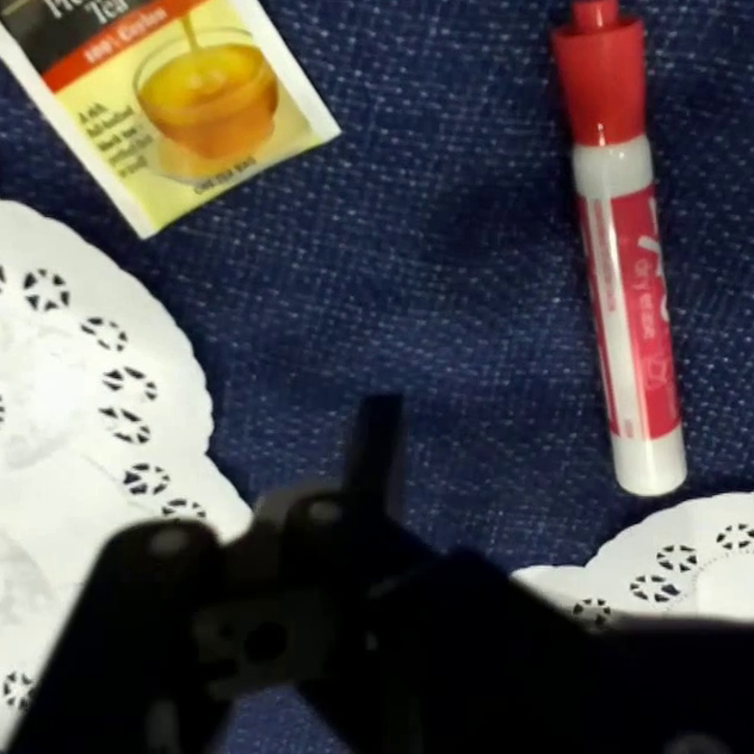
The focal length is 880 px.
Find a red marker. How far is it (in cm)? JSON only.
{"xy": [595, 45], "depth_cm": 16.4}
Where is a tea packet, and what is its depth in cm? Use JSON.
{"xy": [113, 6], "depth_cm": 17.6}
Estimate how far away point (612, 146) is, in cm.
17.4
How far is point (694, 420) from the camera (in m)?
0.222
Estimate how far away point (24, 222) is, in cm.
19.5
